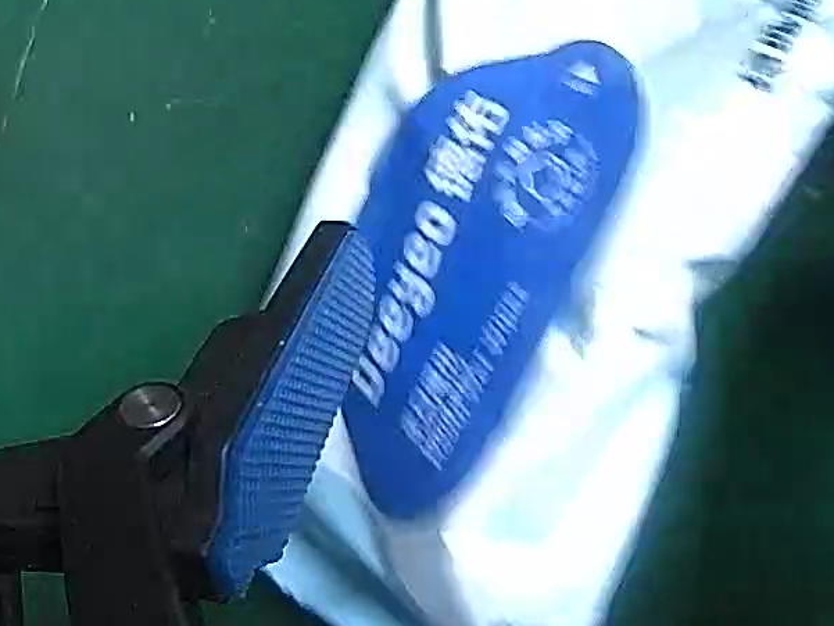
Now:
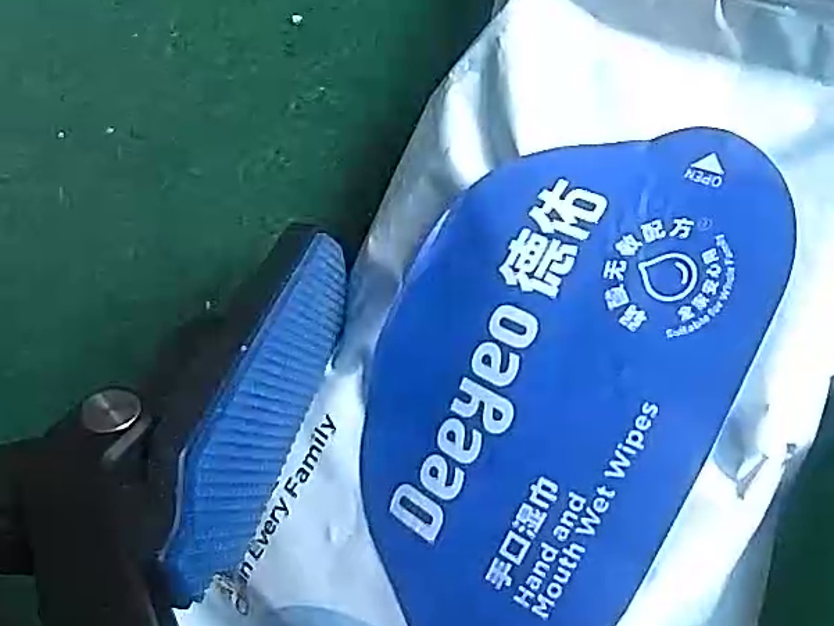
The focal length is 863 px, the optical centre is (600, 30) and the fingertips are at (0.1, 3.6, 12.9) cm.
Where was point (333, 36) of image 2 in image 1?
[331, 15]
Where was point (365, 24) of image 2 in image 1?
out of view
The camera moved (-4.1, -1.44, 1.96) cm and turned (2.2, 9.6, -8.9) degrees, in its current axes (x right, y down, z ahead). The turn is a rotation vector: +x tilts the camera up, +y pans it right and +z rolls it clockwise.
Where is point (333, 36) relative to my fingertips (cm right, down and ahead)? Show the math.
Match in image 1: (331, 15)
Lens distortion: small
Without the rotation = (331, 15) rotated by (-2.2, -9.6, 8.9) degrees = (166, -8)
Disparity in x = 166 − 333 = -167 px
Pixels from centre = 166 − 600 = -434 px
Depth = (focal length × move right − pixels from centre × move ahead) / disparity = (863 × (-4.1) − (-434) × 1.96) / (-167) = (-3538.3 − (-850.64)) / (-167) = -2687.66 / (-167) = 16.1 cm
Right of the camera ≈ -5.2 cm
Down from the camera ≈ 0.1 cm
From the fingertips = (right, down, depth) − fingertips = (-5.2, 0.1, 16.1) − (0.1, 3.6, 12.9) = (-5.3, -3.5, 3.2) cm
If I closed now, would that point be between the fingertips? no
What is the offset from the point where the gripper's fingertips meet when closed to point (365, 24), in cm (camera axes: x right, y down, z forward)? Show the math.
Match in image 1: out of view, so can't triangulate
Estimated depth ≈ 16.2 cm
Right of the camera = (x − centre x) × depth / focal length = (365 − 600) × 16.2 / 863 = -4.4 cm
Down from the camera = (y − centre y) × depth / focal length = (24 − 30) × 16.2 / 863 = -0.1 cm
From the fingertips = (right, down, depth) − fingertips = (-4.4, -0.1, 16.2) − (0.1, 3.6, 12.9) = (-4.5, -3.7, 3.3) cm
If I closed now, would that point be between the fingertips? no
